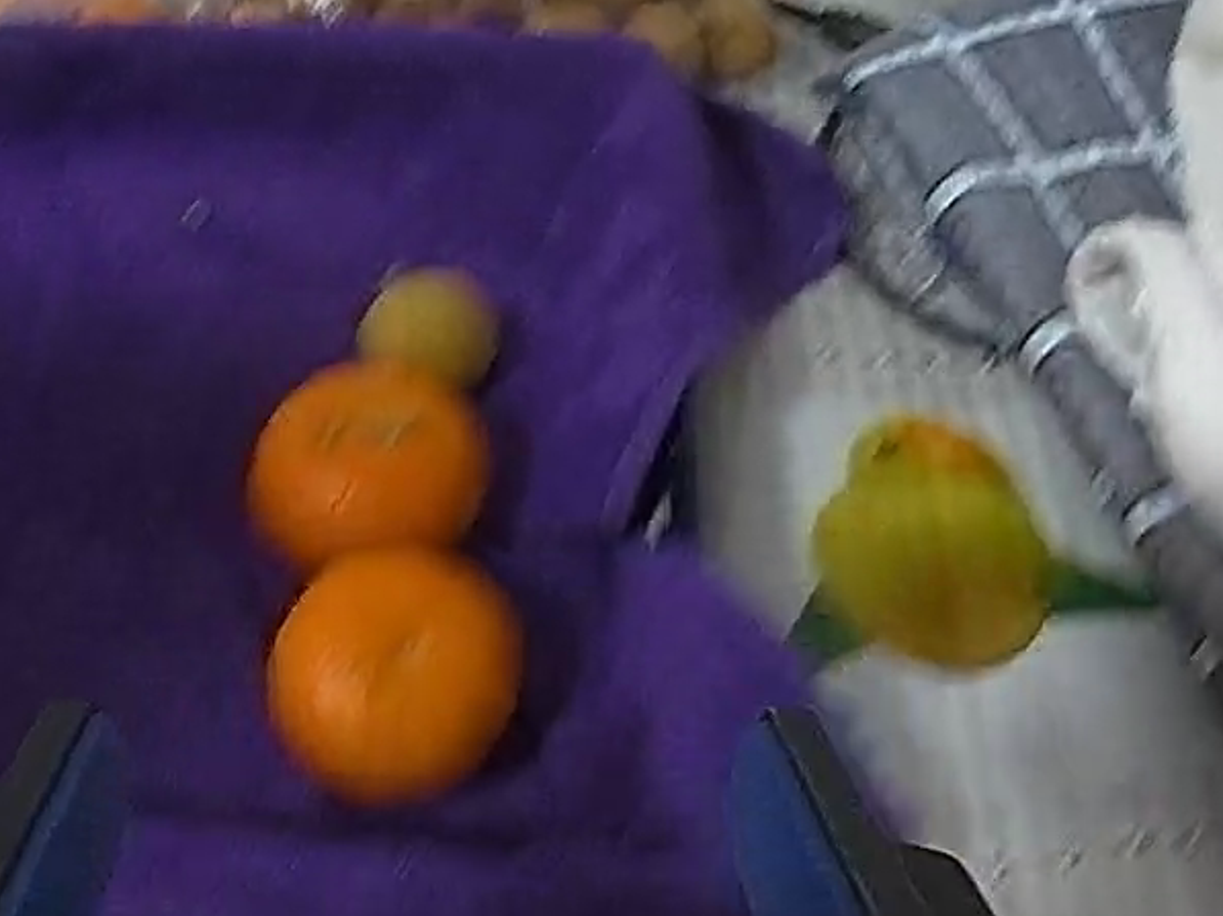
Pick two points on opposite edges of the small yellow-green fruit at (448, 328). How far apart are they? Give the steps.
Physical size ≈ 2.6 cm
Endpoints: (372, 302), (496, 345)
Size in pixels = √((496 - 372)² + (345 - 302)²) = 131 px
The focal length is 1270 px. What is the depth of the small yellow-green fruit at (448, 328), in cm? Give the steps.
Distance from the camera = focal length × physical size / size in pixels = 1270 × 2.6 / 131 = 25.2 cm
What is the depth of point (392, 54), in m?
0.295
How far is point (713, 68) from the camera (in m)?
0.329
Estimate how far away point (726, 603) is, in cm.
19.0
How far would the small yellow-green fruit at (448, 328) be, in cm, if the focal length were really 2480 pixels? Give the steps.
Distance from the camera = focal length × physical size / size in pixels = 2480 × 2.6 / 131 = 49.2 cm
